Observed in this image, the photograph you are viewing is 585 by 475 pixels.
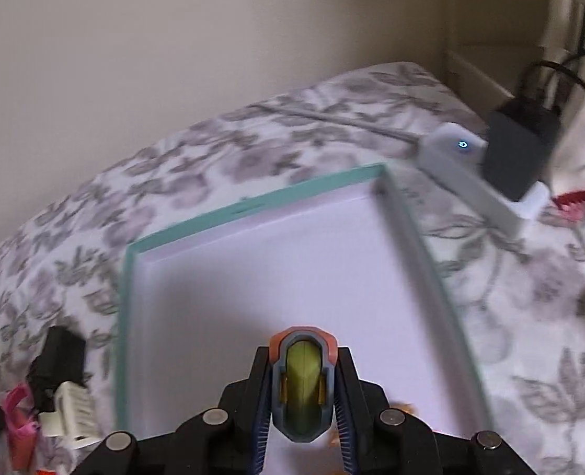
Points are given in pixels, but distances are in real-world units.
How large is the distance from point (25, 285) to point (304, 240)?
38.7 centimetres

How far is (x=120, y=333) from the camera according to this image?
21.2 cm

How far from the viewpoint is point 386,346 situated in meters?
0.187

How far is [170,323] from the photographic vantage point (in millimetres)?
236

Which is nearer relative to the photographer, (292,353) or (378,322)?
(292,353)

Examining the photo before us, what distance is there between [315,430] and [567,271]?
8.83 inches

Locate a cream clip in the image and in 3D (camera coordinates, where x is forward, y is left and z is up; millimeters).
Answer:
(71, 408), at (184, 177, -129)

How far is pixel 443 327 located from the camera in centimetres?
18.0

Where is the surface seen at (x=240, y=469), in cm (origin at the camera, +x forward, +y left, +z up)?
(5.9, 1.2, -5.2)

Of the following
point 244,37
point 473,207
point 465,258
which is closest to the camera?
point 465,258

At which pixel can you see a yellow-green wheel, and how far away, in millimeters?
(302, 392), 91 millimeters

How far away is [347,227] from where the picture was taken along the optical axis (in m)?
0.247

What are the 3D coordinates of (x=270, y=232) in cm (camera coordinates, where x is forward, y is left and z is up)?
(26.2, 1.8, 0.4)

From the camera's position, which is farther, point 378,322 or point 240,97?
point 240,97

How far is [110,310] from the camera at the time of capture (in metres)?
0.264

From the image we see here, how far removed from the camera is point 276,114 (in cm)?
37.0

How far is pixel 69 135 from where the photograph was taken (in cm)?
37.9

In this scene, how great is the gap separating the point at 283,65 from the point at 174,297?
13.02 inches

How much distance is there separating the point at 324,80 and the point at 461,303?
0.360 meters
